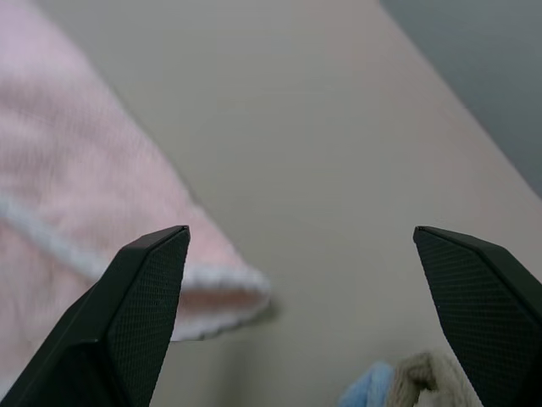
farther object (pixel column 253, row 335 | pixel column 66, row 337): pixel column 253, row 335
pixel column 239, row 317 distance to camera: 16.6 centimeters
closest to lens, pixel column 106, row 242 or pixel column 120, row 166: pixel column 106, row 242
